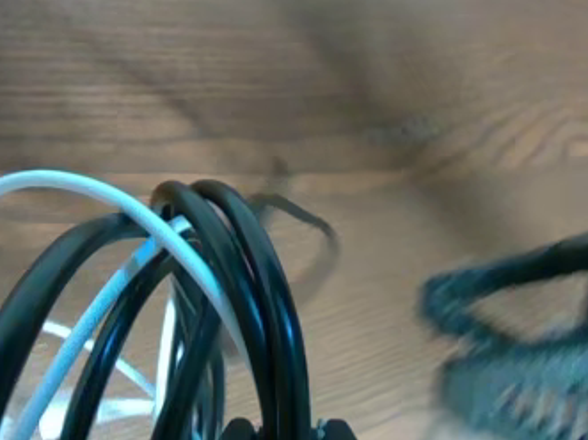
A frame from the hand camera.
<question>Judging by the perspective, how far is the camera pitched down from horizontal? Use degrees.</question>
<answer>Approximately 56 deg</answer>
